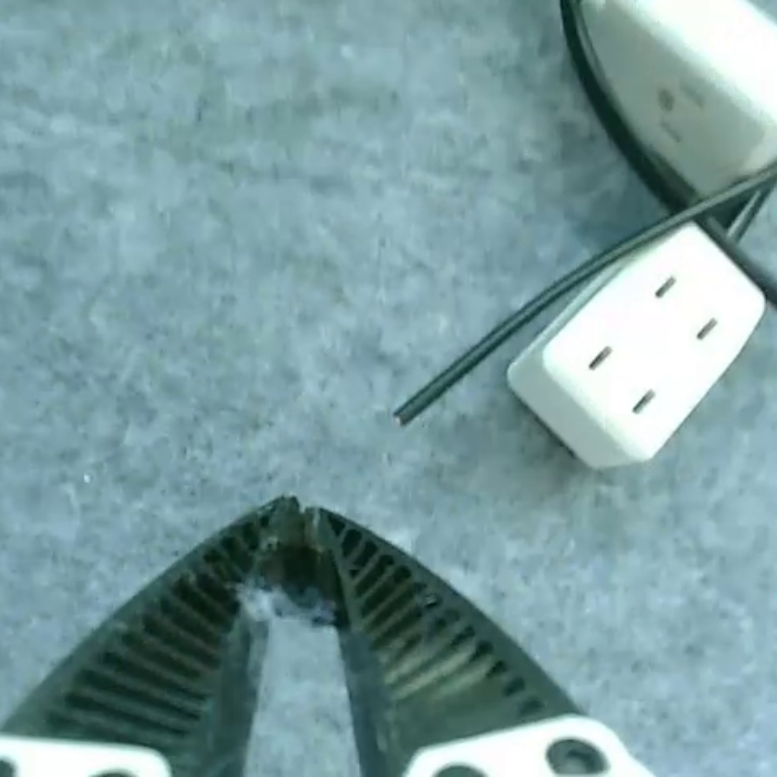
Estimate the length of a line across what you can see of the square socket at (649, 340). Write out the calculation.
True size ~ 5.3 cm
Endpoints: (556, 434), (731, 259)
Size in pixels = sqrt((731 - 556)**2 + (434 - 259)**2) = 247 px
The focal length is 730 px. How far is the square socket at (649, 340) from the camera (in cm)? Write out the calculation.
Distance = focal length * true size / size in pixels = 730 * 5.3 / 247 = 15.7 cm
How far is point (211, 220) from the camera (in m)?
0.164
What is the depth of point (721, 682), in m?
0.155
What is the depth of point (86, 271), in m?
0.159
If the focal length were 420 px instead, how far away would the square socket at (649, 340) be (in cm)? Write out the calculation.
Distance = focal length * true size / size in pixels = 420 * 5.3 / 247 = 9.0 cm
